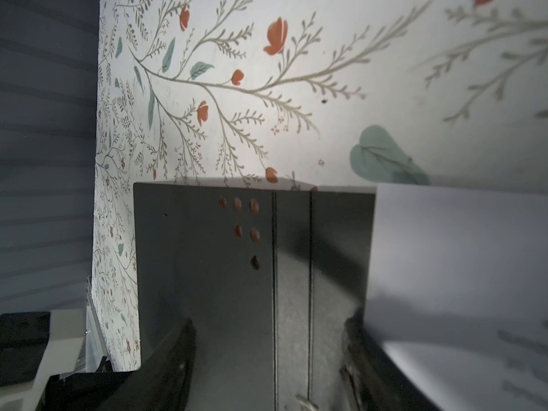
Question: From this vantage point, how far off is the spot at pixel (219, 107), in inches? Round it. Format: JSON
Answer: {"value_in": 6}

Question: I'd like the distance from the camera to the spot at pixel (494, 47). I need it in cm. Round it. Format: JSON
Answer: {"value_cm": 6}

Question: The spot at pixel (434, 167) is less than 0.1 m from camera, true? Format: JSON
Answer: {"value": true}

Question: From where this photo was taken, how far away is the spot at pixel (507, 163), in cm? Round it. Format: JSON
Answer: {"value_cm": 6}

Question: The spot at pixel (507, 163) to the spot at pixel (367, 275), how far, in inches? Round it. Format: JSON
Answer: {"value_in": 2}

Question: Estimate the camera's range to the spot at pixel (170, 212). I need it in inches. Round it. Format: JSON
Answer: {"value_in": 8}

